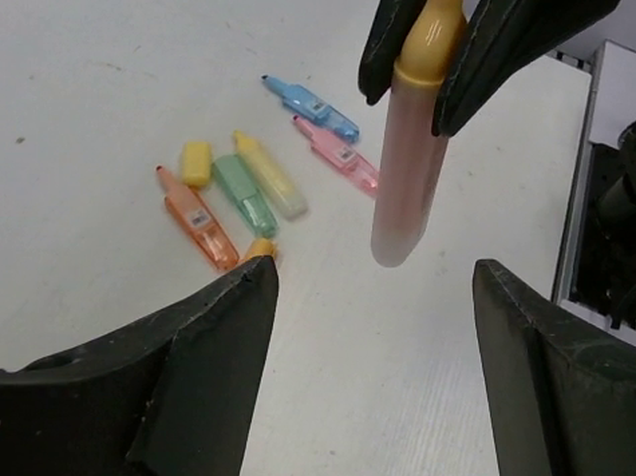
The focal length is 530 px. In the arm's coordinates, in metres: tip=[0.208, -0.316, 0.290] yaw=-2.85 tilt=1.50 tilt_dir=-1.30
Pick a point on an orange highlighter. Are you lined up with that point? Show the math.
Orange highlighter: at (411, 158)
Where the gripper would land if lowered vertically: (304, 450)
Gap right in the image ≈ 0.006 m
Gap up in the image ≈ 0.019 m
Image right, in the arm's axes = (cos(yaw), sin(yaw)) = (cos(-2.85), sin(-2.85)) = (-0.958, -0.287)
Image up, in the arm's axes = (-sin(yaw), cos(yaw)) = (0.287, -0.958)
Move = gap right * image right + gap up * image up = 0.006 * (-0.958, -0.287) + 0.019 * (0.287, -0.958) = (0.000, -0.020) m
Target = tip + move = (0.208, -0.316) + (0.000, -0.020) = (0.208, -0.336) m
Length of the move = sqrt(0.000^2 + (-0.020)^2) = 0.02000 m
Lined up (within 0.02 m)? 0.02000 >= 0.02, so no
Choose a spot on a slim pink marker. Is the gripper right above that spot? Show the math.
Slim pink marker: at (328, 146)
Where the gripper would land if lowered vertically: (304, 450)
Gap right in the image ≈ -0.004 m
Gap up in the image ≈ 0.263 m
Image right, in the arm's axes = (cos(yaw), sin(yaw)) = (cos(-2.85), sin(-2.85)) = (-0.958, -0.287)
Image up, in the arm's axes = (-sin(yaw), cos(yaw)) = (0.287, -0.958)
Move = gap right * image right + gap up * image up = -0.004 * (-0.958, -0.287) + 0.263 * (0.287, -0.958) = (0.079, -0.251) m
Target = tip + move = (0.208, -0.316) + (0.079, -0.251) = (0.287, -0.567) m
Length of the move = sqrt(0.079^2 + (-0.251)^2) = 0.263 m
Lined up (within 0.02 m)? 0.263 >= 0.02, so no
